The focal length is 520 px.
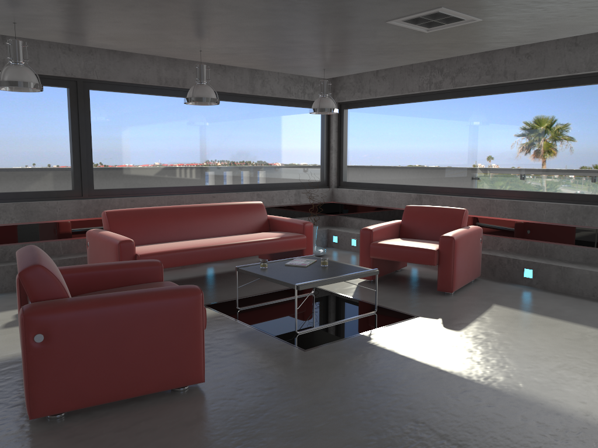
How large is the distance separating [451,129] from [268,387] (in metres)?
5.28

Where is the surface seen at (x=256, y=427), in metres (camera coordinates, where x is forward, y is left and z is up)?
(2.88, 0.24, -1.13)

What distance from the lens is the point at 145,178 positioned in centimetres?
713

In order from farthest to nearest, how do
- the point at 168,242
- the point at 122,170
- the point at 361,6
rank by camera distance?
the point at 122,170 → the point at 168,242 → the point at 361,6

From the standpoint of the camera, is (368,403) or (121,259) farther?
(121,259)

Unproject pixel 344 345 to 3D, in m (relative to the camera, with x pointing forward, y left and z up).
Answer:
(4.15, -0.36, -0.98)

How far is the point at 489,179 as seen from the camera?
7.03 metres

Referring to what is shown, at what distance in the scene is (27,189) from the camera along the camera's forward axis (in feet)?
20.4

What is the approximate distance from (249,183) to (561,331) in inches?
200

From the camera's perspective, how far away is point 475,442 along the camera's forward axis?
2737mm

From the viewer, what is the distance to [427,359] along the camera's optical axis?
3877 millimetres

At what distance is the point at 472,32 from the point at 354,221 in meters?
4.47

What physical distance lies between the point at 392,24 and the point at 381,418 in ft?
10.6

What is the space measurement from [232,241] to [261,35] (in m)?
2.34

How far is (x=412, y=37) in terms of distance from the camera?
4932 millimetres

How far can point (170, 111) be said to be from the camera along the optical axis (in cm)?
726

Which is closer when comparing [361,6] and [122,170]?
[361,6]

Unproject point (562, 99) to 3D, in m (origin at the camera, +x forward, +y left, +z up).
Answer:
(6.22, -3.16, 1.50)

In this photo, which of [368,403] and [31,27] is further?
[31,27]

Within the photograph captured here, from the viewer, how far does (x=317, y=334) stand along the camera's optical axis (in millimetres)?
4413

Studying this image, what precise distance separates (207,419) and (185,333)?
55 centimetres

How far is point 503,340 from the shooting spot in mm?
4268

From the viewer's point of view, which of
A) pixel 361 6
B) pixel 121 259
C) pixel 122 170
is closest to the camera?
pixel 361 6
